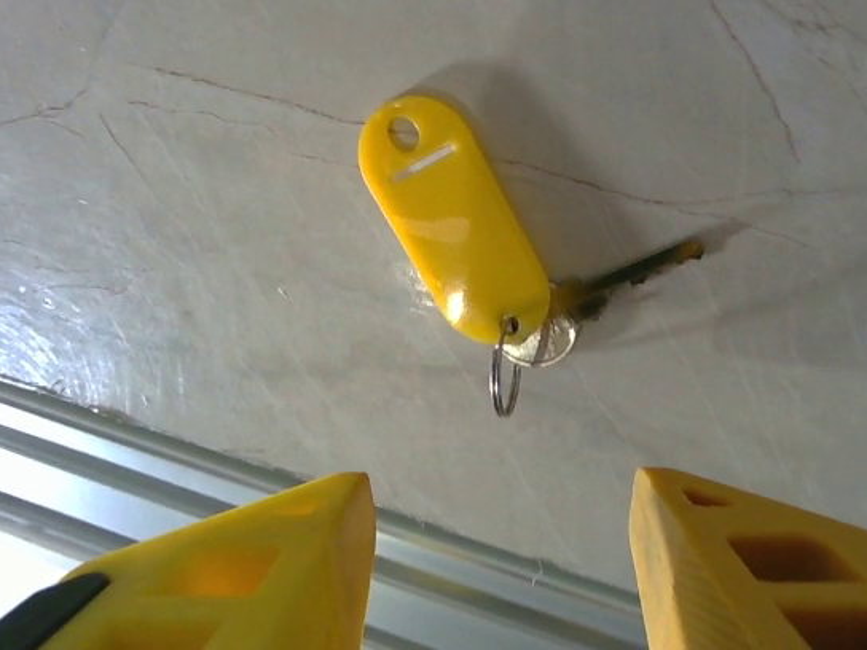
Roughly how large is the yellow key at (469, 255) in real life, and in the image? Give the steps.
True span ≈ 4.8 cm
Opposite edges: (390, 103), (514, 340)
Span in pixels = sqrt((514 - 390)^2 + (340 - 103)^2) = 267 px
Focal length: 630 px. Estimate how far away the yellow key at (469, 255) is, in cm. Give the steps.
Distance from the camera = focal length * true span / span in pixels = 630 * 4.8 / 267 = 11.3 cm
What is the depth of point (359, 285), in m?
0.126
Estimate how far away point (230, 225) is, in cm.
12.7
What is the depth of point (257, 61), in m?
0.111
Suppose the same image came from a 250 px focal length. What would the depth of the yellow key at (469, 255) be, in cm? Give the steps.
Distance from the camera = focal length * true span / span in pixels = 250 * 4.8 / 267 = 4.5 cm
